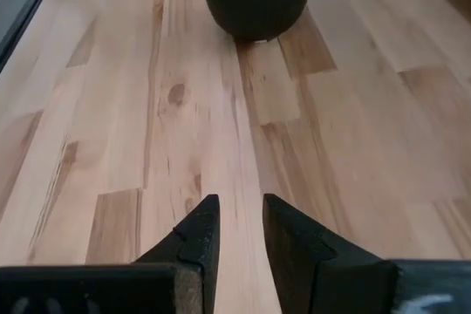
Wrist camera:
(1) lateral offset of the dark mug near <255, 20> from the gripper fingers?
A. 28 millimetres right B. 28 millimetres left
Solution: A
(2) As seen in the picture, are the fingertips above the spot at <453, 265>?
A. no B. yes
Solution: B
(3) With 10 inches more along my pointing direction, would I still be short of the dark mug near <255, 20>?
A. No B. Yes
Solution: A
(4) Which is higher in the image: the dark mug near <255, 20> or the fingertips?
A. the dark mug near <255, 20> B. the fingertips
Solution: A
